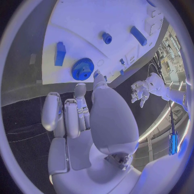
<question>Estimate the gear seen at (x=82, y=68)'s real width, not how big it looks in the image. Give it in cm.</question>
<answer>5.6 cm</answer>
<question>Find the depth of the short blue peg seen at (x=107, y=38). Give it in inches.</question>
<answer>That's 2.5 in.</answer>
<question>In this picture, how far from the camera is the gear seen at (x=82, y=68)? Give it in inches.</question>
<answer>The camera is 4.5 in from the gear seen at (x=82, y=68).</answer>
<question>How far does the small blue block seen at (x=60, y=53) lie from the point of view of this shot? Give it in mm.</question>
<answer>Roughly 52 mm from the viewpoint.</answer>
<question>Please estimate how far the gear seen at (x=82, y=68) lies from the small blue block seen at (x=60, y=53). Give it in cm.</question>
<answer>Best guess: 6.6 cm.</answer>
